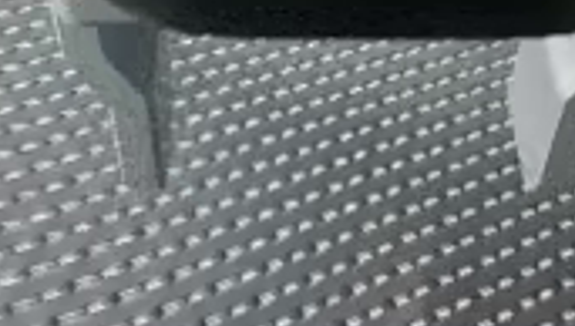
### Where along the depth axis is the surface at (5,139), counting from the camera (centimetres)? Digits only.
49.9

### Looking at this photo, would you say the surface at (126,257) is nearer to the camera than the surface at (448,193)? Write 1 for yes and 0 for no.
1

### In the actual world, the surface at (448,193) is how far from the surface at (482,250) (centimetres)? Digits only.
4.0

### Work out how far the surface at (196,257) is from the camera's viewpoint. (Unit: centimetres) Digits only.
47.2

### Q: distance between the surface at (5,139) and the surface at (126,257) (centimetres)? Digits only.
9.2

